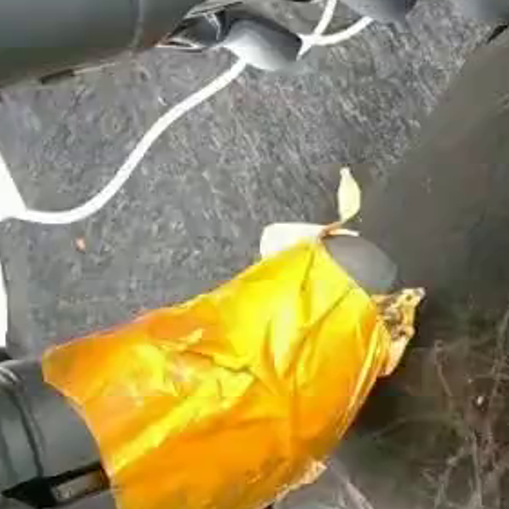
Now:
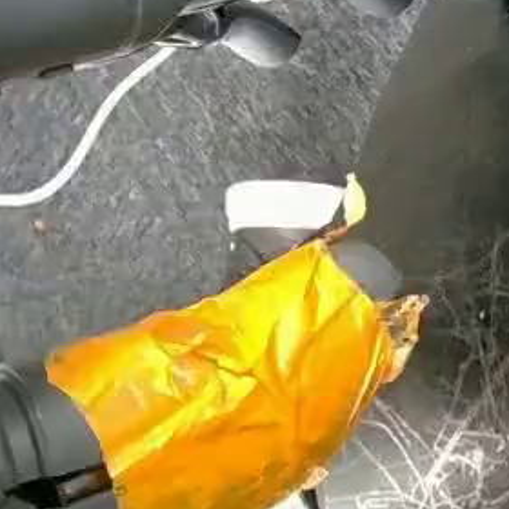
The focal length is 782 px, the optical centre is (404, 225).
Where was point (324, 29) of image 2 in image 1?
[379, 77]
